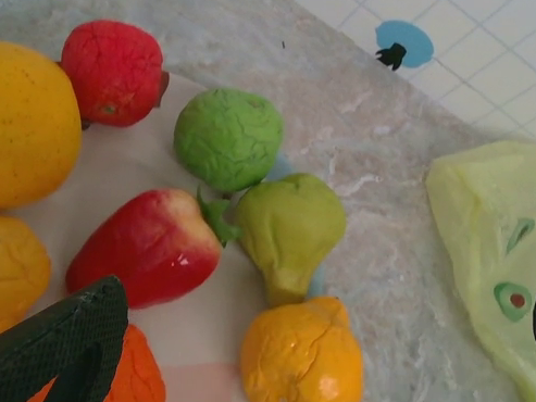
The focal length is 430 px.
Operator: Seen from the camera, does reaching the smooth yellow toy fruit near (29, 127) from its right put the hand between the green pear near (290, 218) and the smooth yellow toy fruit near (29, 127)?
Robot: yes
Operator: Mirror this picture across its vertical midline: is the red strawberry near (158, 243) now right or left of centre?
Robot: right
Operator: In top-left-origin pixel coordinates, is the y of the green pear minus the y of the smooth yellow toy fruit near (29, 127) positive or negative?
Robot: positive
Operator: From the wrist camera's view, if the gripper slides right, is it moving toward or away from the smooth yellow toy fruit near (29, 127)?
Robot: away from
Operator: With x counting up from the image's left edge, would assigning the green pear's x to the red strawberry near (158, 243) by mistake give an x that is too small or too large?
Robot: too large
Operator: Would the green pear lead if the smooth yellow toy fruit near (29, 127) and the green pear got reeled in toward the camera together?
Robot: no
